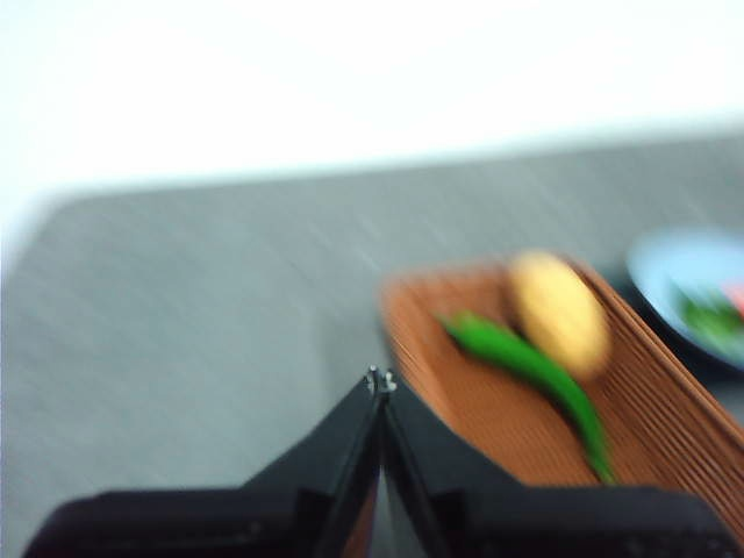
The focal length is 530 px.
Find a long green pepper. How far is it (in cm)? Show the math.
Location: (489, 342)
Opposite edges: (464, 311), (606, 447)
Span in pixels = √((606 − 464)² + (447 − 311)²) = 197 px
Physical span ≈ 15.6 cm
Distance = focal length × physical span ÷ span in pixels = 530 × 15.6 ÷ 197 = 42.0 cm
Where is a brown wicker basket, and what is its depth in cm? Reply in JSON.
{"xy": [672, 438], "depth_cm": 35.6}
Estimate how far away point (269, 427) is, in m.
0.410
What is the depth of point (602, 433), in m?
0.385
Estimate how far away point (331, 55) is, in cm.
70.5
